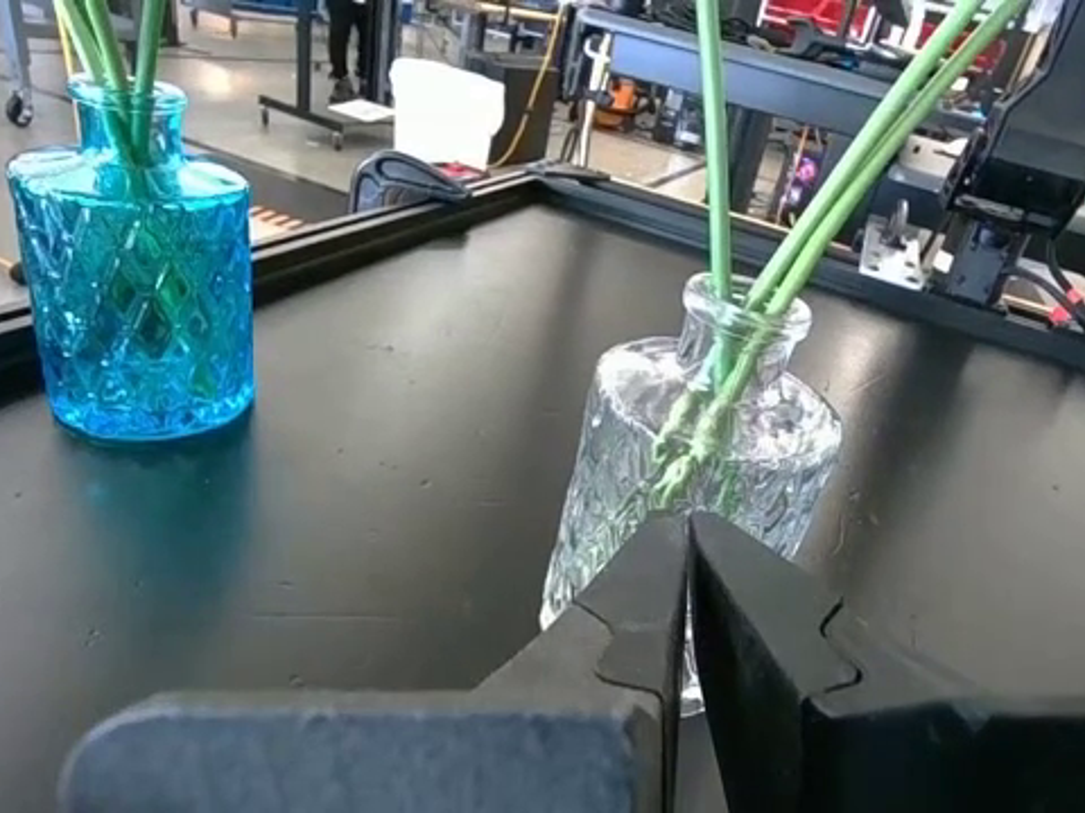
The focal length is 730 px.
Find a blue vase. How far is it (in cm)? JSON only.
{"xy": [129, 254], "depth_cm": 21.8}
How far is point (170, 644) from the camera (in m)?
0.179
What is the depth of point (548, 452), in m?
0.289
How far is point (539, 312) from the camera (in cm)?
41.2
